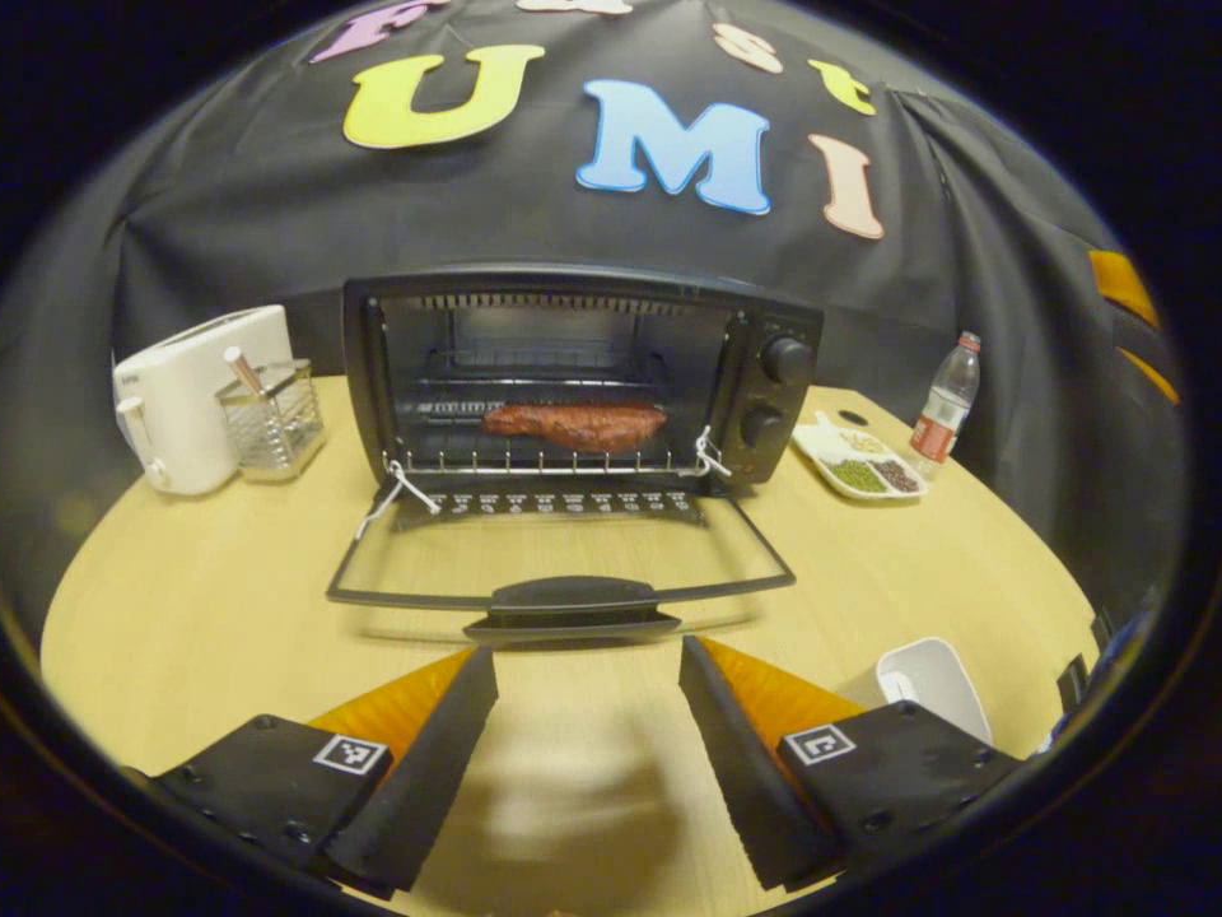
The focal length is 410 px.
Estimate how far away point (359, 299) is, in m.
0.230
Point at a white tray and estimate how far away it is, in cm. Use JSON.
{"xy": [819, 441], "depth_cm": 44.9}
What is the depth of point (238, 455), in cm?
33.0
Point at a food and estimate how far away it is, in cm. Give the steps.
Location: (592, 428)
Edge pixels: (483, 427), (658, 427)
Apparent size = 658 − 483 = 175 px
Physical size ≈ 14.0 cm
Distance from the camera = focal length × physical size / apparent size = 410 × 14.0 / 175 = 32.8 cm
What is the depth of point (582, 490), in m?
0.352
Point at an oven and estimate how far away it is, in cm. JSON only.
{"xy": [660, 412], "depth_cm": 32.8}
